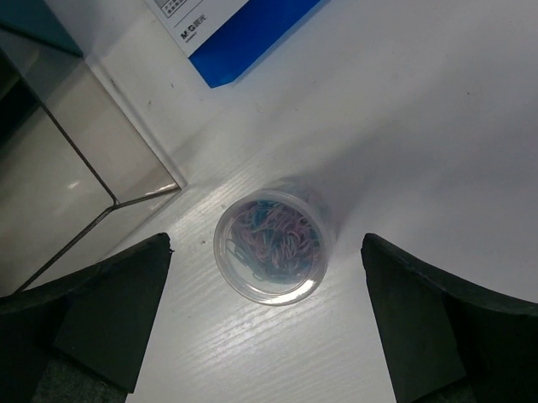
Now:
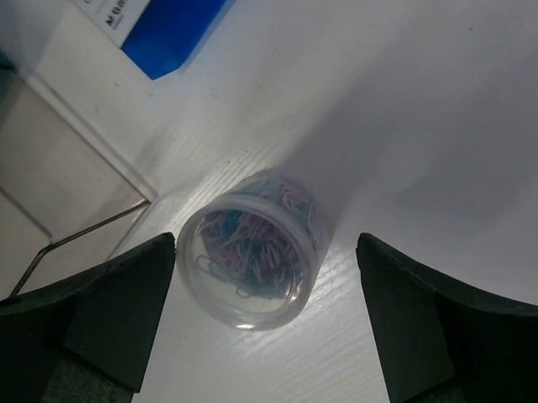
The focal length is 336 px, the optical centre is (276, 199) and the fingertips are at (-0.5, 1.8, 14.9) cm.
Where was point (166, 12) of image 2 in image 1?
[233, 36]
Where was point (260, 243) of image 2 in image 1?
[281, 235]
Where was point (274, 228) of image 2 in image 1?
[298, 223]
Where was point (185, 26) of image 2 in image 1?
[245, 50]
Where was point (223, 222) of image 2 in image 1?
[256, 212]
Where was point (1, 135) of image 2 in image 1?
[58, 107]
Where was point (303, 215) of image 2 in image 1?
[323, 216]
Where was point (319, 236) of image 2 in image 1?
[329, 237]
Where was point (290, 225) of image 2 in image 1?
[316, 220]
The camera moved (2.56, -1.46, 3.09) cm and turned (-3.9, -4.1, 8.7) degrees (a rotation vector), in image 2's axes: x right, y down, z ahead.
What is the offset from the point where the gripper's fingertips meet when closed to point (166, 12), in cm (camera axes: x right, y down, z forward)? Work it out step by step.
Match in image 1: (233, 36)
Lens distortion: small
With the camera's turn undone = (233, 36) rotated by (3.9, 4.1, -8.7) degrees = (230, 15)
Shift in x = 230 - 166 = 64 px
Pixels from centre = 230 - 276 = -46 px
Depth = (focal length * move right - pixels from centre * move ahead) / shift = (336 * 2.56 - (-46) * 3.09) / 64 = (860.16 - (-142.14)) / 64 = 1002.3 / 64 = 15.7 cm
Right of the camera ≈ -5.2 cm
Down from the camera ≈ -8.9 cm
Offset = (right, down, depth) - fingertips = (-5.2, -8.9, 15.7) - (-0.5, 1.8, 14.9) = (-4.7, -10.7, 0.8) cm
Would closing now pinch that exact spot? no
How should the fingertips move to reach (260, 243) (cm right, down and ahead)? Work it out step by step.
Match in image 1: (281, 235)
Lens distortion: small
With the camera's turn undone = (281, 235) rotated by (3.9, 4.1, -8.7) degrees = (309, 209)
Shift in x = 309 - 260 = 49 px
Pixels from centre = 309 - 276 = 33 px
Depth = (focal length * move right - pixels from centre * move ahead) / shift = (336 * 2.56 - 33 * 3.09) / 49 = (860.16 - 101.97) / 49 = 758.19 / 49 = 15.5 cm
Right of the camera = (x - centre x) * depth / focal length = (260 - 276) * 15.5 / 336 = -0.7 cm
Down from the camera = (y - centre y) * depth / focal length = (243 - 199) * 15.5 / 336 = 2.0 cm
Offset = (right, down, depth) - fingertips = (-0.7, 2.0, 15.5) - (-0.5, 1.8, 14.9) = (-0.2, 0.2, 0.6) cm
Would closing now pinch that exact spot? yes
